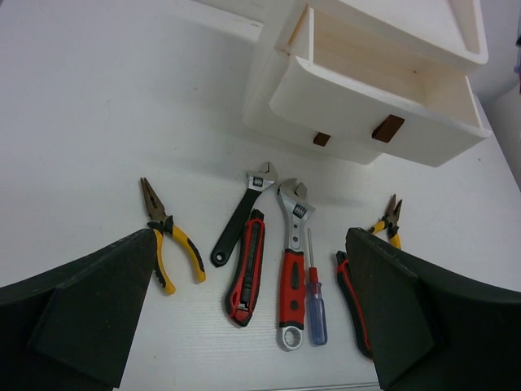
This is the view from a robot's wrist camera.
> Give the depth of the black-handled wrench @ column 263, row 178 relative to the camera. Measure in centimeters.
About 49.7 cm.
> Camera view: the yellow pliers @ column 161, row 223 left or right of the gripper?
Left.
> How much does the wrist need to advance for the fingertips to be even with the red-handled wrench @ column 291, row 195? Measure in centimeters.
About 23.9 cm.
> For alignment with the red-handled wrench @ column 291, row 195, would you move the gripper left or right?
Right.
> How far ahead of the fingertips, along the approach axis, is the yellow pliers @ column 161, row 223? Measure in centimeters.
About 15.4 cm.
> teleop check: sideways distance from claw to the black-handled wrench @ column 263, row 178? Measure in centimeters.
Right 0.7 cm.
